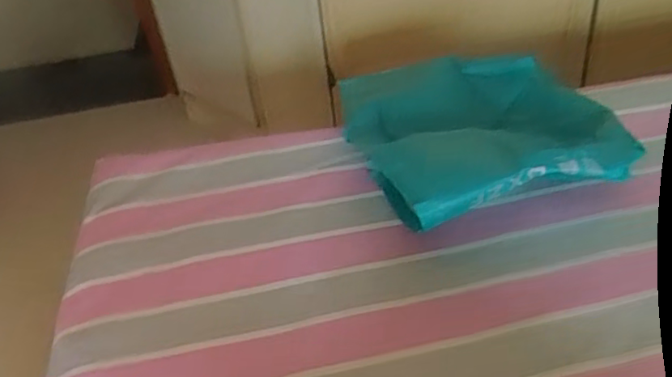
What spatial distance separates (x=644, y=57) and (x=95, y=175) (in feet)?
4.202

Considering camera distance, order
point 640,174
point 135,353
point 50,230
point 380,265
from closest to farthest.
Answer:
point 135,353 < point 380,265 < point 640,174 < point 50,230

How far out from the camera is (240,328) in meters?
0.666

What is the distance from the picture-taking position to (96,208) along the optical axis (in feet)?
2.893

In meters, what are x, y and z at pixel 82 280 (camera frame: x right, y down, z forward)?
(-0.304, 0.110, 0.756)

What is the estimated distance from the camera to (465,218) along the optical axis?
2.504ft

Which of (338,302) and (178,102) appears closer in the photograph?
(338,302)

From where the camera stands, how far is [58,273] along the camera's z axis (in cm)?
200.1

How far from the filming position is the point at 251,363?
2.084 feet

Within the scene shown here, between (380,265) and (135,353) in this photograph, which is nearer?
(135,353)

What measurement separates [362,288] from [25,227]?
5.583ft

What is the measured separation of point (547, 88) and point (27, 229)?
1.764 m

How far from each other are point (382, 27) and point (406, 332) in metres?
1.097

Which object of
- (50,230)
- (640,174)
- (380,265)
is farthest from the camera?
(50,230)

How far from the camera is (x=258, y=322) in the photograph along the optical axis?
0.671 m

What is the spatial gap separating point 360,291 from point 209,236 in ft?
0.713

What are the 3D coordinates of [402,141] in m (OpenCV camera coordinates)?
(0.082, -0.057, 0.779)

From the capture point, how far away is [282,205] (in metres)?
0.831

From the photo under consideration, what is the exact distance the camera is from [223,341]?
0.656 metres

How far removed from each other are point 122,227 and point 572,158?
0.564 m

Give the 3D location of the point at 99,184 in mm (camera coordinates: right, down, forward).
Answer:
(-344, -6, 916)

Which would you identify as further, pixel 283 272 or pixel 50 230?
pixel 50 230

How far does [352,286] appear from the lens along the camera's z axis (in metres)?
0.695
